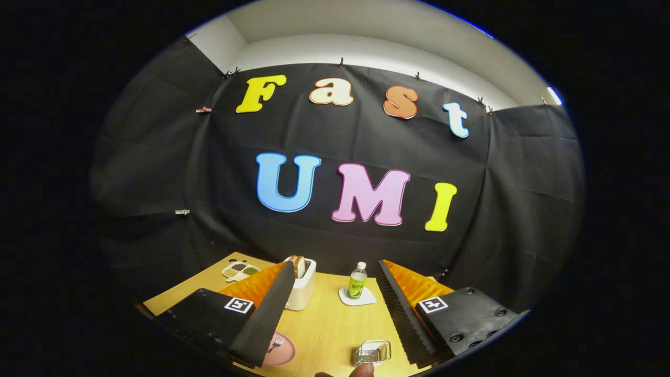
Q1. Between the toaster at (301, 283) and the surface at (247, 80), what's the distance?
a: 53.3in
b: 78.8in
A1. a

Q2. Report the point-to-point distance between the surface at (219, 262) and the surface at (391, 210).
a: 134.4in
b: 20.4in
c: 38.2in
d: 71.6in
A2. c

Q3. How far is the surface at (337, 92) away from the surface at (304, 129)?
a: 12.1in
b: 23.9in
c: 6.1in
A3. a

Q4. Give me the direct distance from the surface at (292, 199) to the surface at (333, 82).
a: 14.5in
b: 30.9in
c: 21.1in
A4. b

